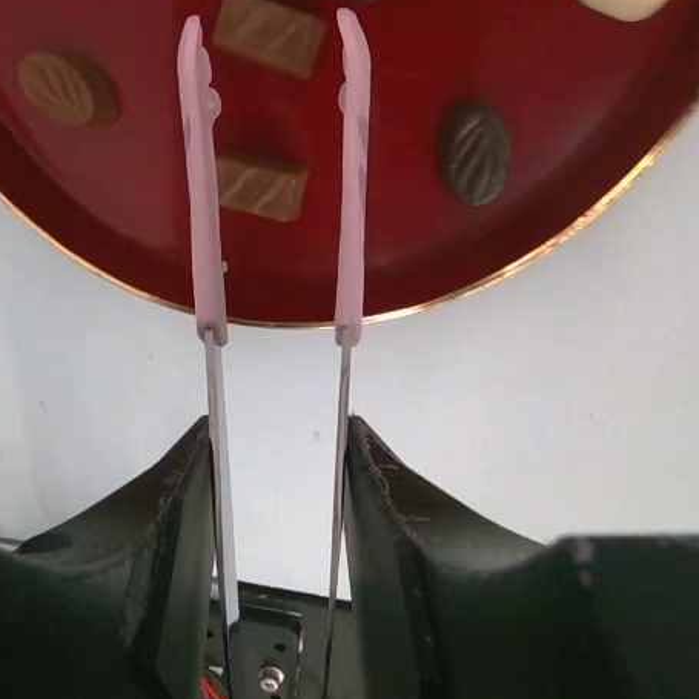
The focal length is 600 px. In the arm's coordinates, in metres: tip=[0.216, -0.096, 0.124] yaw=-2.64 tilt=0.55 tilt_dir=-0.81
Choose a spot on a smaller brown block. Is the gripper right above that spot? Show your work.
Smaller brown block: pixel (260, 186)
Where the gripper would land: (319, 324)
Error right in the image ≈ -0.024 m
Error up in the image ≈ 0.051 m
Image right, in the arm's axes = (cos(yaw), sin(yaw)) = (cos(-2.64), sin(-2.64)) = (-0.877, -0.481)
Image up, in the arm's axes = (-sin(yaw), cos(yaw)) = (0.481, -0.877)
Move = error right * image right + error up * image up = -0.024 * (-0.877, -0.481) + 0.051 * (0.481, -0.877) = (0.046, -0.033) m
Goal = tip + move = (0.216, -0.096) + (0.046, -0.033) = (0.262, -0.129) m
Distance to move = sqrt(0.046^2 + (-0.033)^2) = 0.057 m
Lined up (within 0.02 m)? 0.057 >= 0.02, so no
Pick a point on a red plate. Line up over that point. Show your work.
Red plate: pixel (587, 89)
Where the gripper would land: (319, 324)
Error right in the image ≈ 0.090 m
Error up in the image ≈ 0.083 m
Image right, in the arm's axes = (cos(yaw), sin(yaw)) = (cos(-2.64), sin(-2.64)) = (-0.877, -0.481)
Image up, in the arm's axes = (-sin(yaw), cos(yaw)) = (0.481, -0.877)
Move = error right * image right + error up * image up = 0.090 * (-0.877, -0.481) + 0.083 * (0.481, -0.877) = (-0.039, -0.116) m
Goal = tip + move = (0.216, -0.096) + (-0.039, -0.116) = (0.177, -0.212) m
Distance to move = sqrt((-0.039)^2 + (-0.116)^2) = 0.122 m
Lined up before moving (within 0.02 m)? 0.122 >= 0.02, so no
